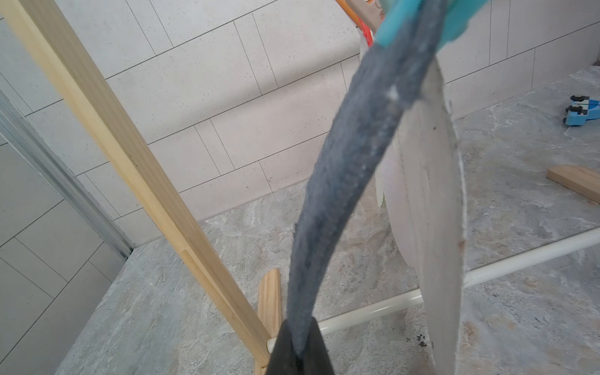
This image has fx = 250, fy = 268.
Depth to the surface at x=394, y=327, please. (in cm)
25.4cm
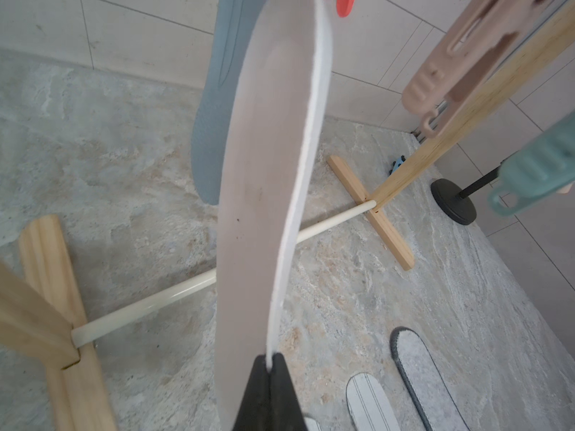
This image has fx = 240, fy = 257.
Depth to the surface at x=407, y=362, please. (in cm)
30.1cm
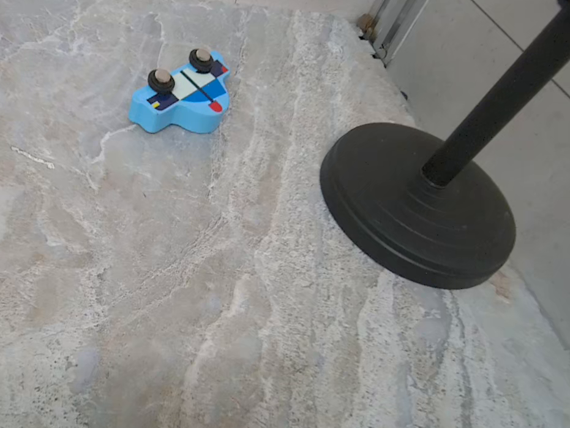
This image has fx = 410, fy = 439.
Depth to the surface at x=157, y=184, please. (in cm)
22.9cm
